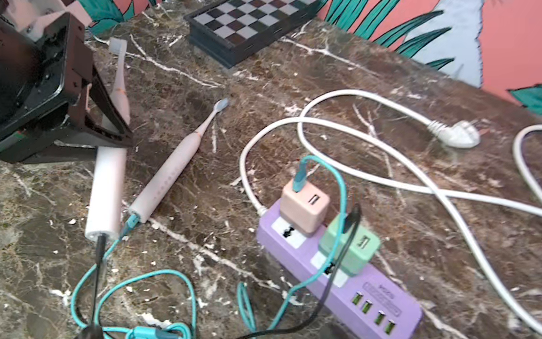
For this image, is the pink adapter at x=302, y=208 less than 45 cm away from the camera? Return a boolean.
True

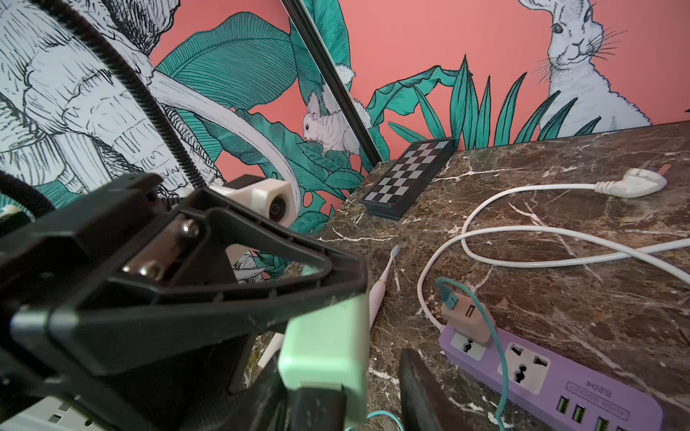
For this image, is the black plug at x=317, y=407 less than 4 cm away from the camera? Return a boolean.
False

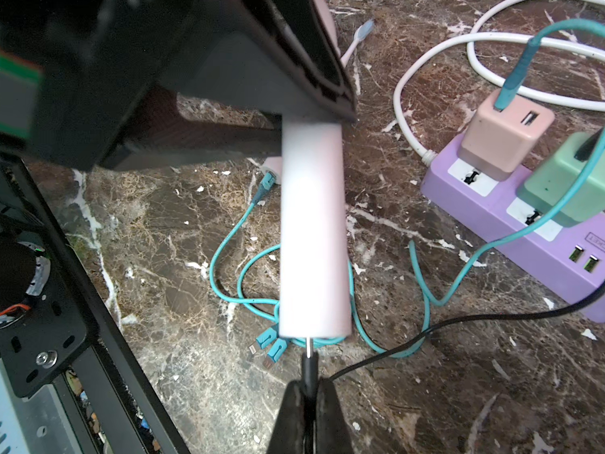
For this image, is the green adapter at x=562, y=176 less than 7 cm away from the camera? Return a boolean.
False

